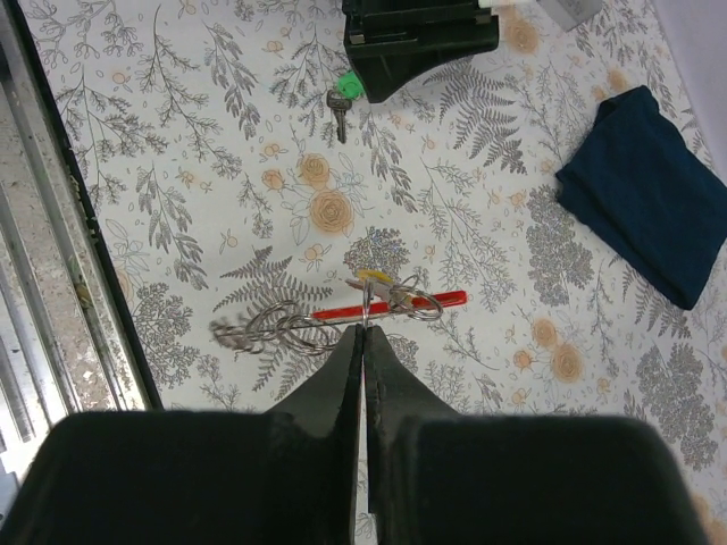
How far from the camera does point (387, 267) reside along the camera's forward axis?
1.344 feet

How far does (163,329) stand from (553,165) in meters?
0.42

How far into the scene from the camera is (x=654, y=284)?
0.51m

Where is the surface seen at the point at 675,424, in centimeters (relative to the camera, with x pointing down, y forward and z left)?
(16.6, 49.8, -34.9)

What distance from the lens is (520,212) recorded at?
465 mm

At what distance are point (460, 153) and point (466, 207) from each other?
0.06 metres

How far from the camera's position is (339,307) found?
0.39 m

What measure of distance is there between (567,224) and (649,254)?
101mm

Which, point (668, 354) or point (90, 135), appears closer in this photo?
point (90, 135)

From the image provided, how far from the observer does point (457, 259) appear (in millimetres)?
434

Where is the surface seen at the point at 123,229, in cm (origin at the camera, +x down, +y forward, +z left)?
(-3.7, 34.3, 19.0)

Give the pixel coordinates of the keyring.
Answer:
(274, 329)

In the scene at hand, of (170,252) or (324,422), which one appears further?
(170,252)

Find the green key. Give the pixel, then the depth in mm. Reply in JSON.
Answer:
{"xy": [343, 92], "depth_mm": 414}

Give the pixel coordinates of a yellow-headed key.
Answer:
[374,276]

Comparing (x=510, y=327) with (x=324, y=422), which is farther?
(x=510, y=327)

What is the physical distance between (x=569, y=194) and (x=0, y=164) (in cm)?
50.8

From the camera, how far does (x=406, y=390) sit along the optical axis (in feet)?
0.30

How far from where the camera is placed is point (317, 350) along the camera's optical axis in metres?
0.38

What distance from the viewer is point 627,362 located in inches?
19.16
